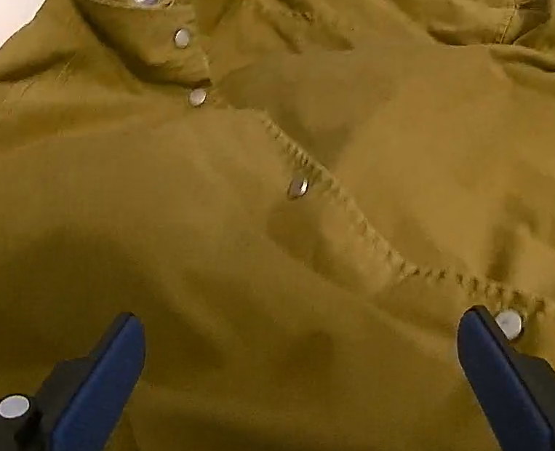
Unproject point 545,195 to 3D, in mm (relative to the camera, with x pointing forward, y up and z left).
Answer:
(196, 13, -135)

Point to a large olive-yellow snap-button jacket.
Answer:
(298, 204)

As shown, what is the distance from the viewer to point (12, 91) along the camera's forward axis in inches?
8.25

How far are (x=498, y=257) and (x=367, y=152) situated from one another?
0.087 meters

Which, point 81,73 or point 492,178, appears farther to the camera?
point 81,73

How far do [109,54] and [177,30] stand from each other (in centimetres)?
4.9

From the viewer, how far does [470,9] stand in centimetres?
29.1

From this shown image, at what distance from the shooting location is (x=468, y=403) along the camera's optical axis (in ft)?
0.446

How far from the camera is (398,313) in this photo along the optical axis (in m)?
0.174

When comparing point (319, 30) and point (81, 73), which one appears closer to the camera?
point (81, 73)

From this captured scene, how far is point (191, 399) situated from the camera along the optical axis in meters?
0.153

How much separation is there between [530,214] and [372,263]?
0.084 m

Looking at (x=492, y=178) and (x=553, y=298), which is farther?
(x=492, y=178)

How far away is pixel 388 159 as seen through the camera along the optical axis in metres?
0.222

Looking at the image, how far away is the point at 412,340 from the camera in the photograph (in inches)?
6.36

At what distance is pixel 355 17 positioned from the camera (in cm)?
31.0

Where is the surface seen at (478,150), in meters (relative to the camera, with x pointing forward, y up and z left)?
(0.219, 0.039, -0.108)

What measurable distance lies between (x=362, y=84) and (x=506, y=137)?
9.2 cm
